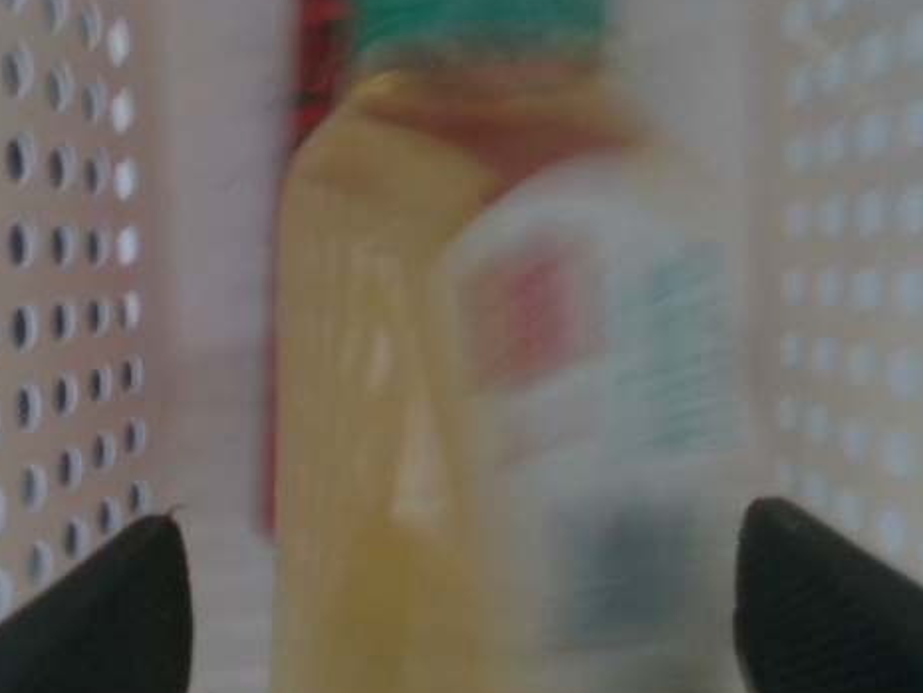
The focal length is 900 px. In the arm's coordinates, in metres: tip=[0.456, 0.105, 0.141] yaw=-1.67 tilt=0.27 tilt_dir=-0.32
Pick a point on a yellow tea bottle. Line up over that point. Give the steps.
Yellow tea bottle: at (451, 366)
Going straight down, the gripper lands at: (449, 531)
Gap right in the picture ≈ 0.002 m
Gap up in the picture ≈ 0.025 m
Picture right, in the arm's axes = (cos(yaw), sin(yaw)) = (cos(-1.67), sin(-1.67)) = (-0.099, -0.995)
Picture up, in the arm's axes = (-sin(yaw), cos(yaw)) = (0.995, -0.099)
Move = gap right × picture right + gap up × picture up = 0.002 × (-0.099, -0.995) + 0.025 × (0.995, -0.099) = (0.025, -0.004) m
Goal = tip + move = (0.456, 0.105) + (0.025, -0.004) = (0.481, 0.101) m
Distance to move = √(0.025² + (-0.004)²) = 0.025 m
Lined up to begin with (within 0.02 m)? 0.025 ≥ 0.02, so no
